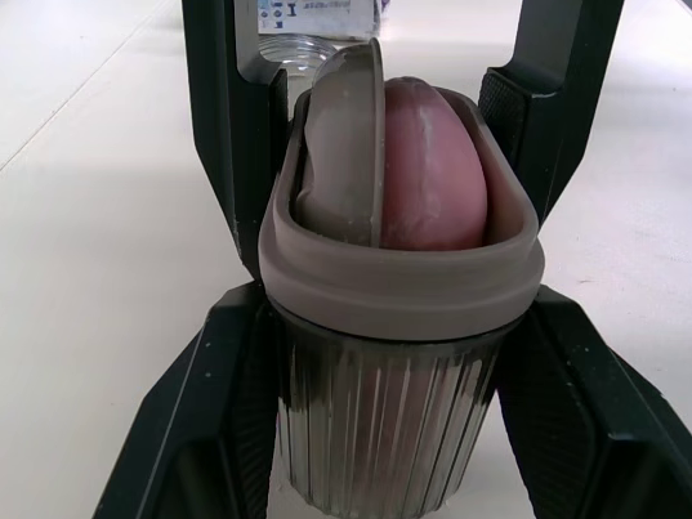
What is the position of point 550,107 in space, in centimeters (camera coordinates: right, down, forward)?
(3.2, -2.4, 8.0)

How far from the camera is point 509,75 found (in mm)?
89

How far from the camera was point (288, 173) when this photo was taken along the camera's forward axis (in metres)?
0.076

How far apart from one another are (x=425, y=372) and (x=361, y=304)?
0.015 m

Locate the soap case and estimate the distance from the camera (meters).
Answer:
(392, 437), 0.080 meters

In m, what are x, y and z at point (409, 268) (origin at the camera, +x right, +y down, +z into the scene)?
(0.008, 0.001, 0.062)

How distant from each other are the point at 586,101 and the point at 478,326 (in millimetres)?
41

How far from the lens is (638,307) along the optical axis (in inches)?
7.05

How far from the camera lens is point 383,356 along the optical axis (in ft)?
0.224

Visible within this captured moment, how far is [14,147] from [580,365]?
0.931ft

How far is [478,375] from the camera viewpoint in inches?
3.00

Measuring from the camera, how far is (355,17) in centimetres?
33.2

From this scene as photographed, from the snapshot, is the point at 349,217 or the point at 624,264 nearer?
the point at 349,217

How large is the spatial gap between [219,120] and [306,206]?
0.76 inches

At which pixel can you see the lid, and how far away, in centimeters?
[344,147], 7.2 centimeters

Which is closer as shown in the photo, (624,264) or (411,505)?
(411,505)

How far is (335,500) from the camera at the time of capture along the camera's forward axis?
9.5 cm

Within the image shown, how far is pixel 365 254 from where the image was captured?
2.46 inches

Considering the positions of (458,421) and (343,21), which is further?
(343,21)
